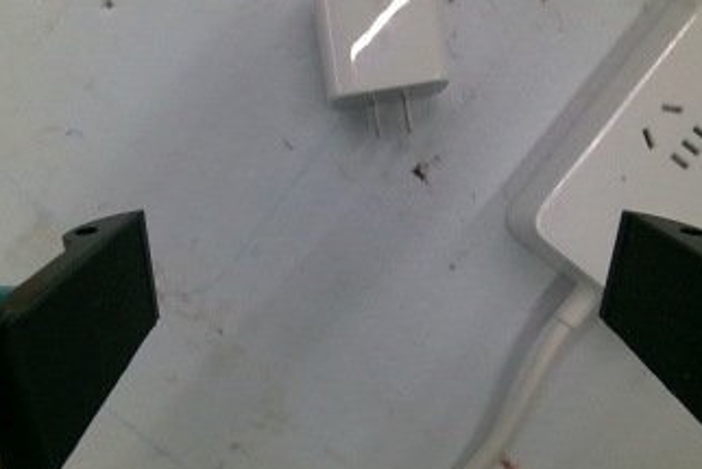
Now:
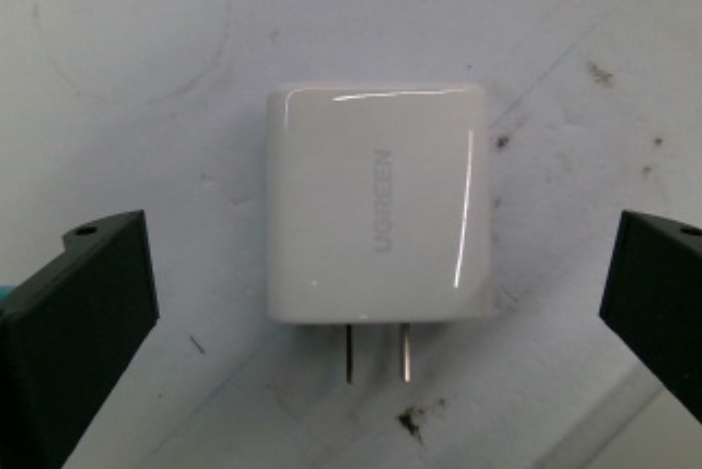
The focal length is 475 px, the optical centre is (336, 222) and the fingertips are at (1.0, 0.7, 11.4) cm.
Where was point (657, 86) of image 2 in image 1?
out of view
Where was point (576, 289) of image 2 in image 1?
[510, 78]
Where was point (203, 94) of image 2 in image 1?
out of view
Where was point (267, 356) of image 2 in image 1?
[330, 145]
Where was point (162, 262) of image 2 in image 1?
[259, 102]
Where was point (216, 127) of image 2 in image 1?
[281, 16]
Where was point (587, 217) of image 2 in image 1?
[510, 34]
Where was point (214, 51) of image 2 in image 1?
out of view
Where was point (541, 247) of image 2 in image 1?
[484, 57]
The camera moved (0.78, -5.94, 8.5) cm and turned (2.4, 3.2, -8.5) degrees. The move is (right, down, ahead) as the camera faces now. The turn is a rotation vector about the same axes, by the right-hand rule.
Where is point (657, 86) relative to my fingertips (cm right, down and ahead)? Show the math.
Match in image 1: out of view, so can't triangulate
Depth by eye ~ 12.5 cm
Right of the camera ~ 8.6 cm
Down from the camera ~ -3.6 cm
Offset = (right, down, depth) - fingertips = (8.6, -3.6, 12.5) - (1.0, 0.7, 11.4) = (7.6, -4.3, 1.1) cm
If I closed now, would that point be between the fingertips? no
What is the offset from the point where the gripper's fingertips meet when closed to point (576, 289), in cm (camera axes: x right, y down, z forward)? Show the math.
Match in image 1: (510, 78)
Lens distortion: small
With the camera's turn undone = (510, 78) rotated by (-2.4, -3.2, 8.5) degrees = (496, 126)
Disparity in y = 126 - 289 = -163 px
Pixels from centre = 126 - 222 = -96 px
Depth = (focal length * move down - pixels from centre * move ahead) / disparity = (475 * (-5.94) - (-96) * 8.5) / (-163) = (-2821.5 - (-816)) / (-163) = -2005.5 / (-163) = 12.3 cm
Right of the camera = (x - centre x) * depth / focal length = (576 - 336) * 12.3 / 475 = 6.2 cm
Down from the camera = (y - centre y) * depth / focal length = (289 - 222) * 12.3 / 475 = 1.7 cm
Offset = (right, down, depth) - fingertips = (6.2, 1.7, 12.3) - (1.0, 0.7, 11.4) = (5.2, 1.0, 0.9) cm
If I closed now, would that point be between the fingertips? no
